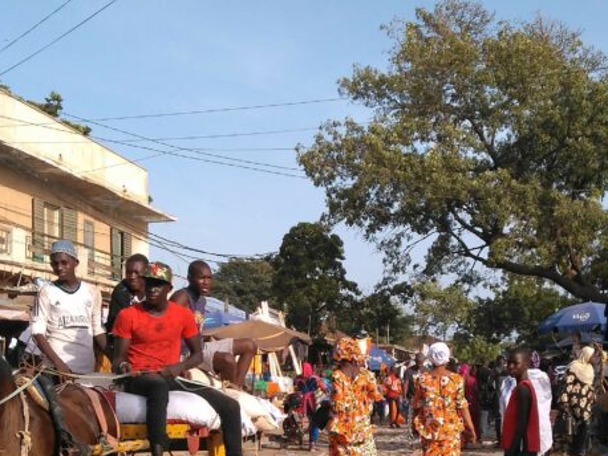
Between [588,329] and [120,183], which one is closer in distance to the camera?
[588,329]

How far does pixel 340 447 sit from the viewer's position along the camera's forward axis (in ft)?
33.8

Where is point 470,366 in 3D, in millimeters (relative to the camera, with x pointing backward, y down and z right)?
(-23487, 3664, 4419)

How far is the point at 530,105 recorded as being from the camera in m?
26.5

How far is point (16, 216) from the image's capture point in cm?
2770

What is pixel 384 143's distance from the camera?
26514 mm

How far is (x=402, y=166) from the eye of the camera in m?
26.0

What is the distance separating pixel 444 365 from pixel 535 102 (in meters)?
17.0

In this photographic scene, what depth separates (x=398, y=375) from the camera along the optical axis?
27.1 meters

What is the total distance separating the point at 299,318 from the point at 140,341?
30.6 meters

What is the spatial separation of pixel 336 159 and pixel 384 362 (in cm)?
921

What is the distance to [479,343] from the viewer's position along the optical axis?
4292 cm

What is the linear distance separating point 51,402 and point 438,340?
6643 millimetres

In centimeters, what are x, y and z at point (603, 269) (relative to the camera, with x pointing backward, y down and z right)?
(-2830, 132, 955)

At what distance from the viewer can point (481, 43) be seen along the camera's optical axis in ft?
90.9

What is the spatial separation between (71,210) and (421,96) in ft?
39.6

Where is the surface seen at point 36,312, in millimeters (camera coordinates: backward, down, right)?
(-7104, 661, -2051)

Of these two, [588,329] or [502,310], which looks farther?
[502,310]

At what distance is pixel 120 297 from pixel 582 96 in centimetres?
2072

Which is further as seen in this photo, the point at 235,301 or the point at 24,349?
the point at 235,301

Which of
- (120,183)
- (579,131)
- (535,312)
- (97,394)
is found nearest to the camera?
(97,394)

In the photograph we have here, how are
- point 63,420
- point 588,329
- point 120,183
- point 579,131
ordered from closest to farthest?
point 63,420 → point 588,329 → point 579,131 → point 120,183

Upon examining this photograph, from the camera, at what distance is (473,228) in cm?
2651
